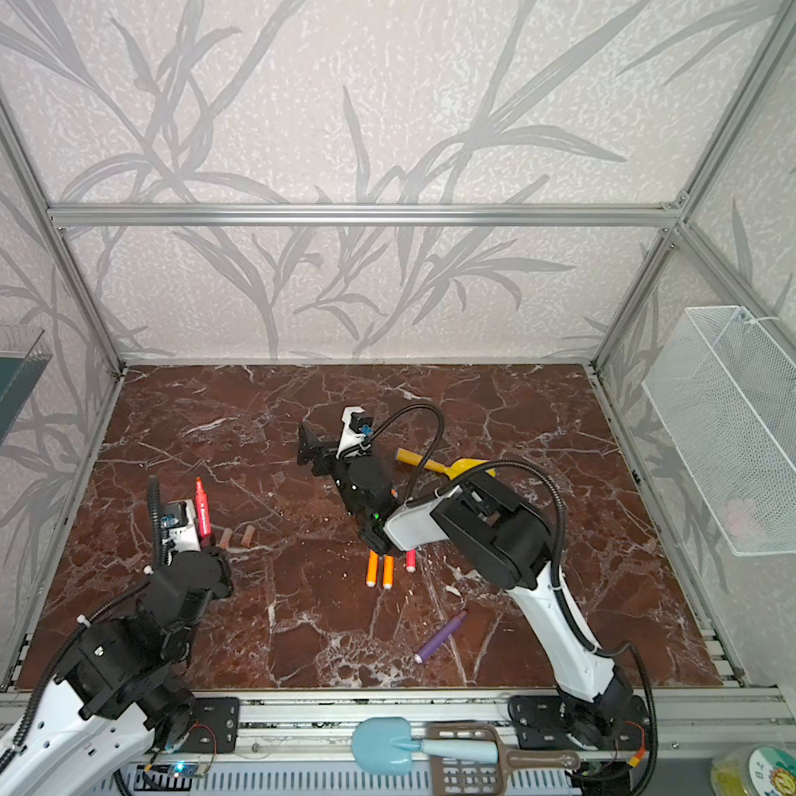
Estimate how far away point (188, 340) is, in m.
1.24
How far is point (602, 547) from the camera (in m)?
0.94
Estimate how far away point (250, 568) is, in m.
0.91
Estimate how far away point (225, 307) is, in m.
1.16
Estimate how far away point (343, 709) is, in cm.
77.8
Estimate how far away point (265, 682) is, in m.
0.79
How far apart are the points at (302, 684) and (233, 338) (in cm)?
76.2
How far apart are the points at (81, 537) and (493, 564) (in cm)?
75.5
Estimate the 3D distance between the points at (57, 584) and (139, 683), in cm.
48.5
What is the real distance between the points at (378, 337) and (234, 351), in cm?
35.8
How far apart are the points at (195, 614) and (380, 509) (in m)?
0.35
